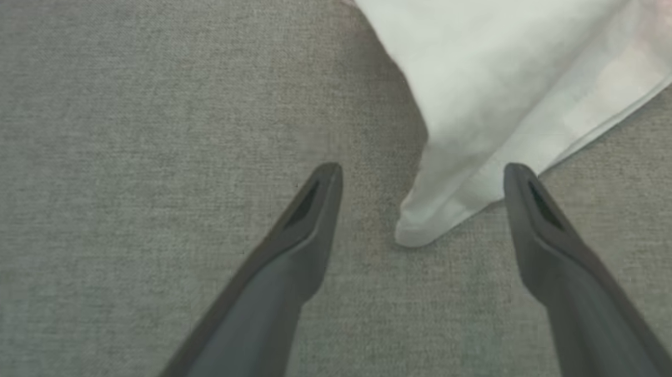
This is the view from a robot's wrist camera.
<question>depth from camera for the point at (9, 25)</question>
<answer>18.0 cm</answer>
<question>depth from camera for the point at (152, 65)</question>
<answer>16.3 cm</answer>
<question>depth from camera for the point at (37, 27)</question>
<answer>17.7 cm</answer>
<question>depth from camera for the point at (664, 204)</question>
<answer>12.5 cm</answer>
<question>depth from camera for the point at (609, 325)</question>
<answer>6.0 cm</answer>
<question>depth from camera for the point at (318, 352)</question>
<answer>12.2 cm</answer>
